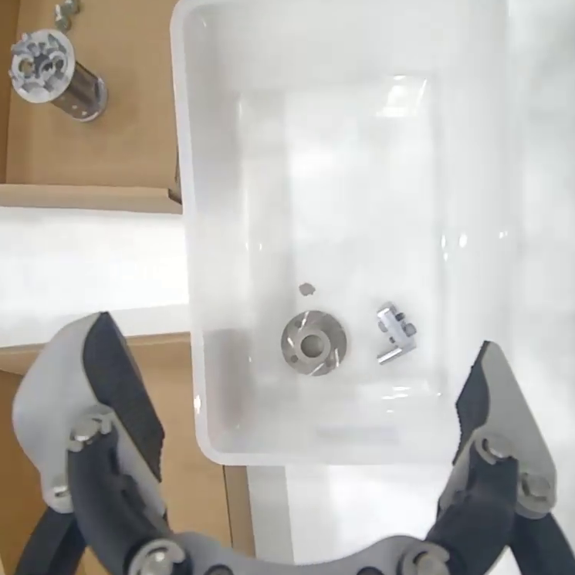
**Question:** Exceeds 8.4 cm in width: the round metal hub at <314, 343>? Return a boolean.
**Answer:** False

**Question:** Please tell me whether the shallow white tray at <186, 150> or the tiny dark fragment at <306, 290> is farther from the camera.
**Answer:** The tiny dark fragment.

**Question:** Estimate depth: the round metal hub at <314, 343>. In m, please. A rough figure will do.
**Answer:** Roughly 0.31 m.

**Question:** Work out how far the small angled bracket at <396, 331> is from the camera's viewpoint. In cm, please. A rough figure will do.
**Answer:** Roughly 30 cm.

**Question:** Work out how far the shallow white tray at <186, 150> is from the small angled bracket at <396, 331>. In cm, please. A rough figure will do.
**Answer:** Roughly 21 cm.

